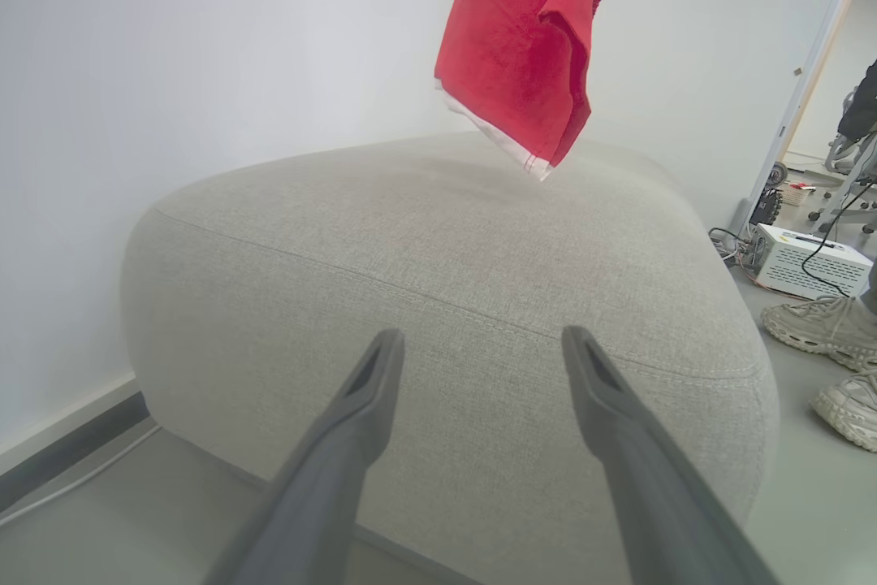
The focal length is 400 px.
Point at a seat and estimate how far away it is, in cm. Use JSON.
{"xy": [457, 259], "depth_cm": 27.3}
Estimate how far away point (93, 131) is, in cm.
36.7
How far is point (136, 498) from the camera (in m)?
0.409
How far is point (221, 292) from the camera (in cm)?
28.2
